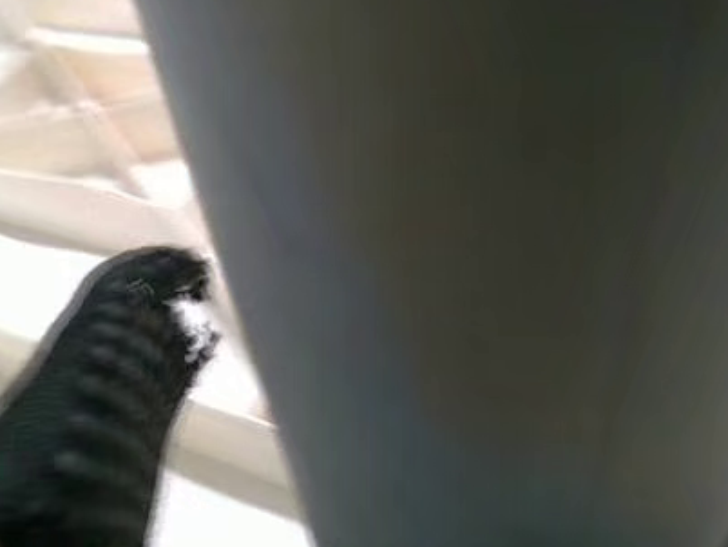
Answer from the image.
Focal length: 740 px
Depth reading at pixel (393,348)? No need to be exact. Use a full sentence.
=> The photo places pixel (393,348) at a depth of 0.06 metres.
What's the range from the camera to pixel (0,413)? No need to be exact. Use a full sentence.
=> From the viewpoint of this photo, pixel (0,413) is 0.07 metres away.
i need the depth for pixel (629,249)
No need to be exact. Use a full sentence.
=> As far as I can tell, pixel (629,249) is 0.05 metres from the camera.
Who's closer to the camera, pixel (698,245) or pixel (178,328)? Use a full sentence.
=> Of pixel (698,245) and pixel (178,328), the camera is closer to pixel (698,245).
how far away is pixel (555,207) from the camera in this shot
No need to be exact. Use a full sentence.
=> The distance between the lens and pixel (555,207) is 0.05 metres.
